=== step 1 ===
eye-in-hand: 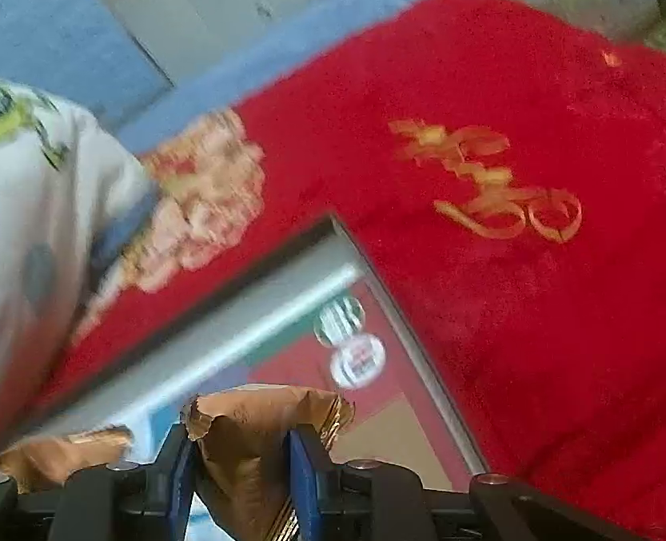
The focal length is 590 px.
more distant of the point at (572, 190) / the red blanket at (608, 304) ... point at (572, 190)
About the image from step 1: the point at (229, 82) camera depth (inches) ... 30.3
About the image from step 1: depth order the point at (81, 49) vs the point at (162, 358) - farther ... point at (81, 49)
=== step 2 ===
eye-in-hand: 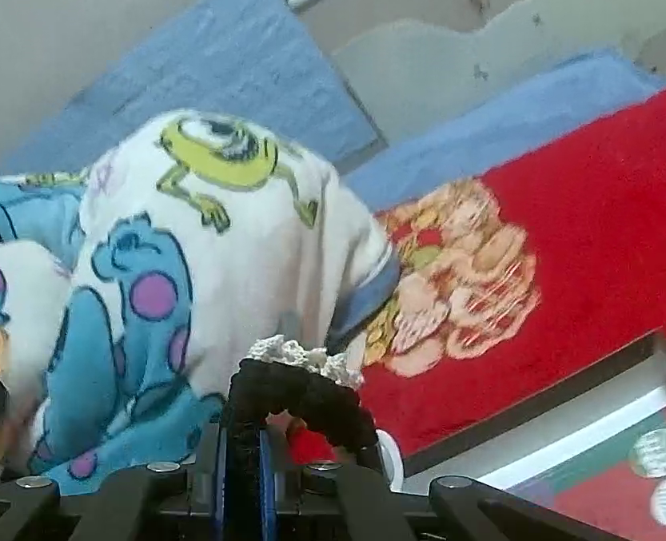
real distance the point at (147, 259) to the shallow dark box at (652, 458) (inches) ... 13.4
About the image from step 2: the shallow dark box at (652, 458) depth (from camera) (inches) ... 10.1
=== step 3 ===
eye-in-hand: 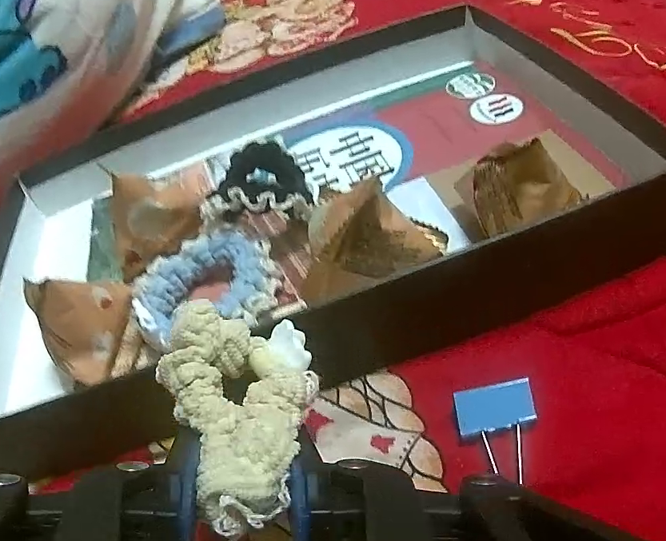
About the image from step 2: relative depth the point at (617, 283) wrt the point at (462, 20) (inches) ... -23.1
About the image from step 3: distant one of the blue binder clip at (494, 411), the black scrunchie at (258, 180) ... black scrunchie
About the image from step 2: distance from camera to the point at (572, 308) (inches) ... 15.2
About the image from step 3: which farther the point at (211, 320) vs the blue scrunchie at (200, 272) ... blue scrunchie at (200, 272)
